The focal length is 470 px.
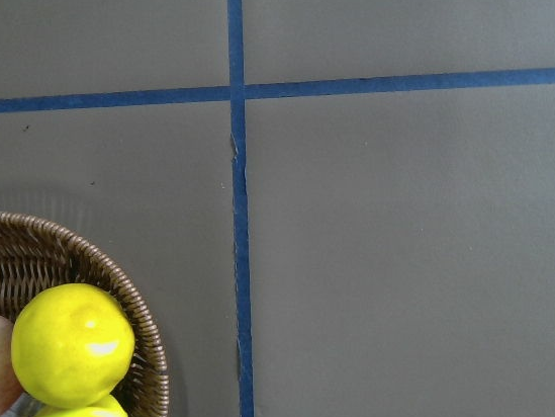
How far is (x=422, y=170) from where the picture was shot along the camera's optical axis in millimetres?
325

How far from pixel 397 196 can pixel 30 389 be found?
0.26 m

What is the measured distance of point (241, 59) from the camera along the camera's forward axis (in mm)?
331

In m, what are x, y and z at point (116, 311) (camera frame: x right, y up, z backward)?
(-0.104, -0.067, -0.299)

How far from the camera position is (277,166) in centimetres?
33.2

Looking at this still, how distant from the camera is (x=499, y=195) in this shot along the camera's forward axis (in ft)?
1.06

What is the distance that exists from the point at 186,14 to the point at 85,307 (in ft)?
0.69

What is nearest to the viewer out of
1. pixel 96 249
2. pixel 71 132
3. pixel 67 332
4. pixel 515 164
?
pixel 67 332

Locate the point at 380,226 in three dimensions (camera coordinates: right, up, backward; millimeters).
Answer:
(72, -12, -329)

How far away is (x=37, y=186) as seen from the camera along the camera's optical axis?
0.34m

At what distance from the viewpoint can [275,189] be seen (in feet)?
1.09

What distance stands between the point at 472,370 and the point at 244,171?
21.3 cm

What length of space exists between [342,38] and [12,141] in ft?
0.83

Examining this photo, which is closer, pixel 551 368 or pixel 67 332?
pixel 67 332

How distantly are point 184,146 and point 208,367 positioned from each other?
16.3cm

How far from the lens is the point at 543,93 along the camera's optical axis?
0.32 m

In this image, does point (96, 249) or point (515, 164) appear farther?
point (515, 164)

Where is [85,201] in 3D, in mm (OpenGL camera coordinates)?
(-142, 5, -343)

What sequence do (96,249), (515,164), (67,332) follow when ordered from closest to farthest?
(67,332)
(96,249)
(515,164)

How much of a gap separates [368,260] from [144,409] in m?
0.19

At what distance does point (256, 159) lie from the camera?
33.3 cm

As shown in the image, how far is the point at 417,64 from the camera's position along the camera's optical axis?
323mm
